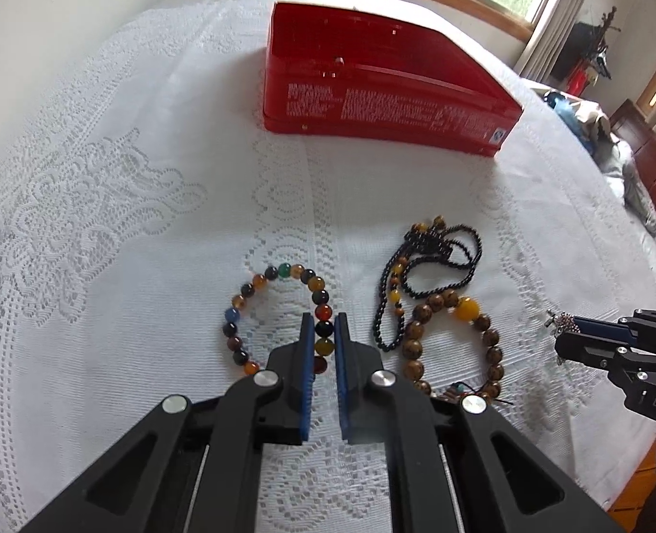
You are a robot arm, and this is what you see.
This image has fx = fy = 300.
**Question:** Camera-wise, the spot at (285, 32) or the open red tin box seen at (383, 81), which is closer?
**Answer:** The open red tin box seen at (383, 81).

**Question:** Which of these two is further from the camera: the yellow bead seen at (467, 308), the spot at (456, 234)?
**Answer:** The spot at (456, 234).

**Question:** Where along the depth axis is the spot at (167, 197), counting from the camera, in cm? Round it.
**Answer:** ~18 centimetres.

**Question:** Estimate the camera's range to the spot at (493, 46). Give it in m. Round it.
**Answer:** ~1.52 metres.

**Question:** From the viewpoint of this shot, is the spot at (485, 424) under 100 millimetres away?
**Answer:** Yes.

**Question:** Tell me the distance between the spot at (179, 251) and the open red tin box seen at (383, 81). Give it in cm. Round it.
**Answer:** ~19 centimetres.

